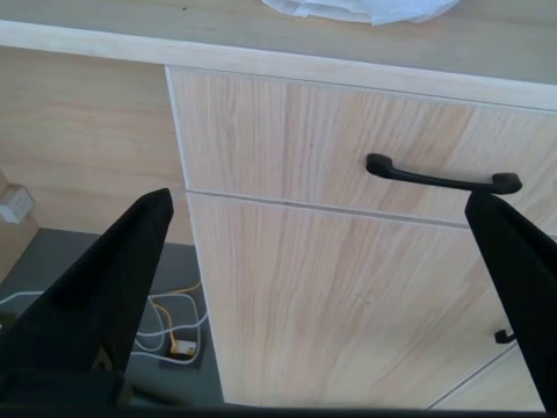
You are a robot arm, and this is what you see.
- Compare the depth of the spot at pixel (80, 218) and the black handle near (441, 181). Which is farther?
= spot at pixel (80, 218)
- Of the spot at pixel (137, 375) and the spot at pixel (396, 29), is the latter farther from the camera?
= no
- Checking: how far is the spot at pixel (21, 69) from my camera right now? (in cm)
= 89.5
- What's the z-distance of the spot at pixel (357, 158) from the camera? (in cm)
= 33.7
- Please tell me the depth of the spot at pixel (483, 48) as seen from the camera. (in cm)
= 28.4
